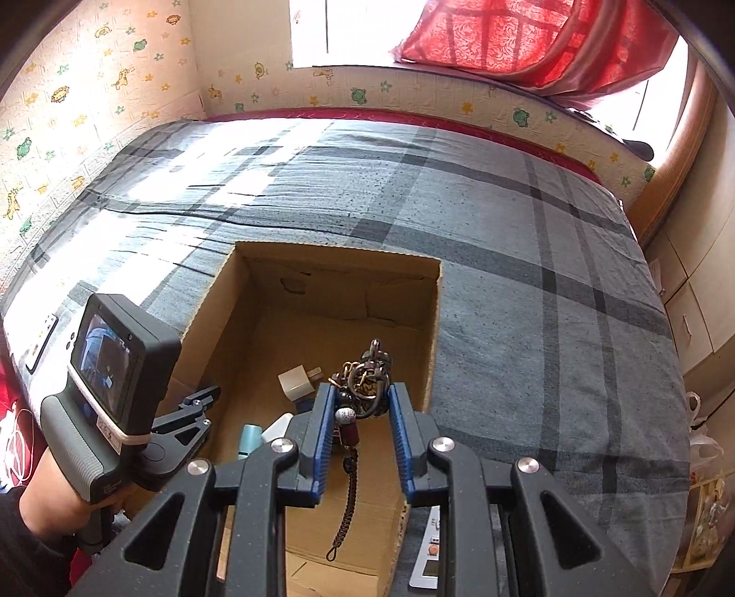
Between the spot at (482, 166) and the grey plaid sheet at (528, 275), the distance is 14.4 inches.
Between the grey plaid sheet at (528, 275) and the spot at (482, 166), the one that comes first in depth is the grey plaid sheet at (528, 275).
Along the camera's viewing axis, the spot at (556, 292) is 14.7 inches out.
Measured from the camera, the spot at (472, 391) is 11.6 inches away.
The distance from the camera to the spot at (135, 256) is 17.4 inches.
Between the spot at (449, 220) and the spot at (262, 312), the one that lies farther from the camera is the spot at (449, 220).
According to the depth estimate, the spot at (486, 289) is 14.9 inches from the camera.
